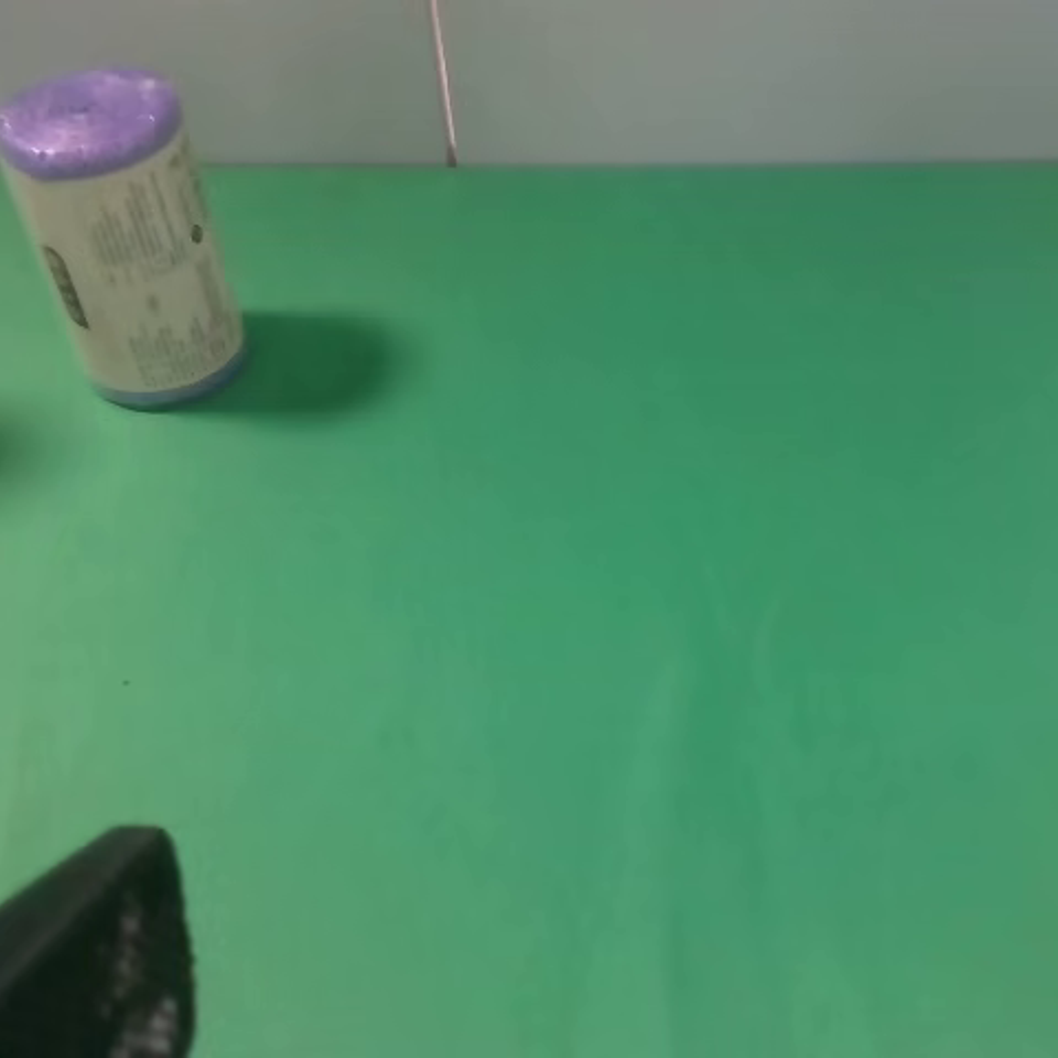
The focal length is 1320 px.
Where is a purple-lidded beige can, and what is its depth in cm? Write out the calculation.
Pixel: (91, 144)
Edges: (71, 75), (179, 399)
Size in the image = √((179 - 71)² + (399 - 75)²) = 342 px
Real size ≈ 11.7 cm
Depth = focal length × real size / size in the image = 1320 × 11.7 / 342 = 45.2 cm
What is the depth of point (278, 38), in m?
0.587
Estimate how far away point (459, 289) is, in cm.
56.0
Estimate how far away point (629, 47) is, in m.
0.593
